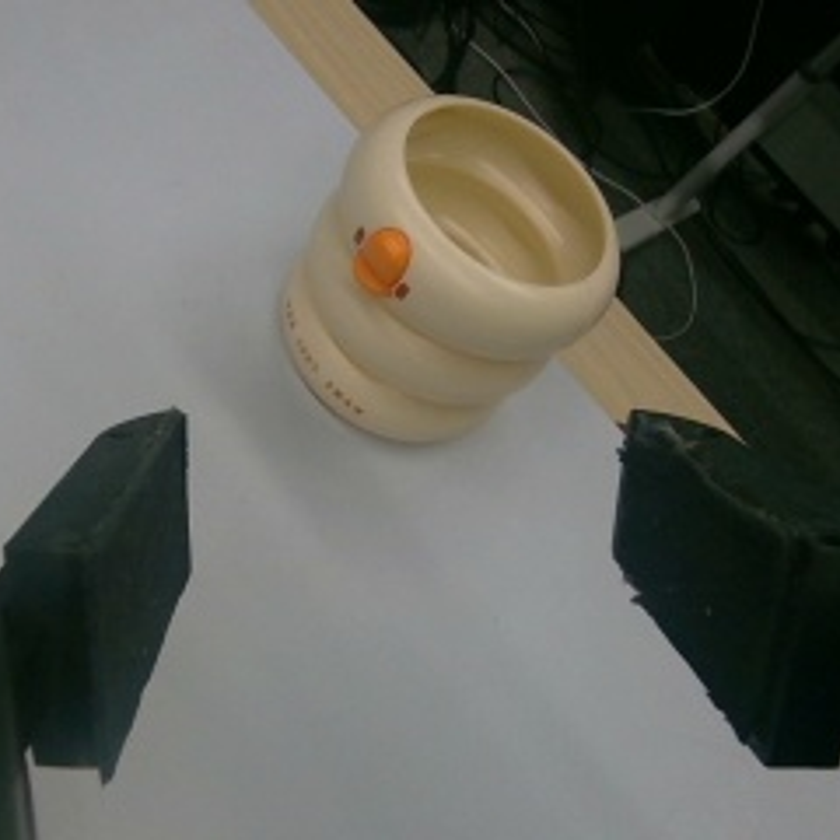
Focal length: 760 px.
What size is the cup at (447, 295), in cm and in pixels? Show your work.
True size ≈ 12.6 cm
Edges: (378, 434), (533, 124)
Size in pixels = √((533 − 378)² + (434 − 124)²) = 347 px
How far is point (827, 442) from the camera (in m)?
1.483
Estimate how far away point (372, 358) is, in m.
0.265
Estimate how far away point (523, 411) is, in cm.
34.5
